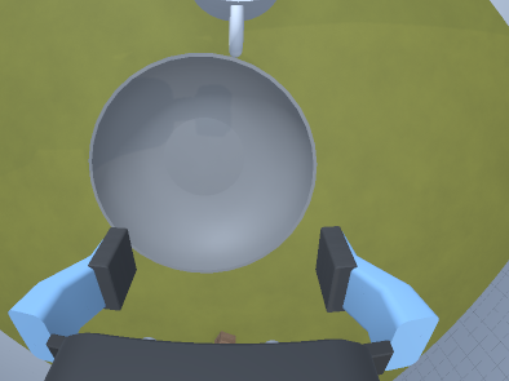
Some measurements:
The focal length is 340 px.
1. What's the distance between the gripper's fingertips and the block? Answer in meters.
0.281 m away.
